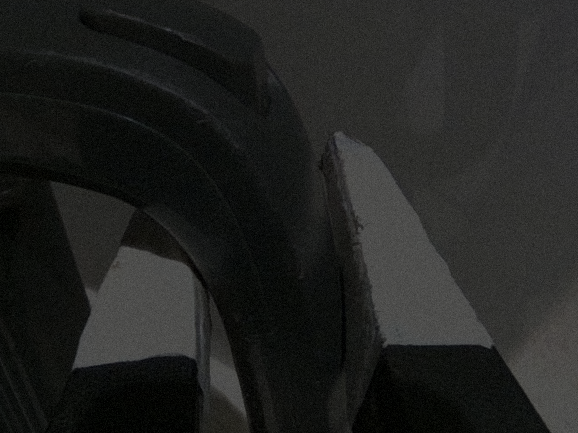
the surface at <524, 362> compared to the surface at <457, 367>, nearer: the surface at <457, 367>
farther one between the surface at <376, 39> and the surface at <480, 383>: the surface at <376, 39>
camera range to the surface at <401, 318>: 8 cm
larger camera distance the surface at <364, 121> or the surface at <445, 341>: the surface at <364, 121>
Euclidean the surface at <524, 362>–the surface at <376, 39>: 22 cm
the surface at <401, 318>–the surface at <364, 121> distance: 33 cm
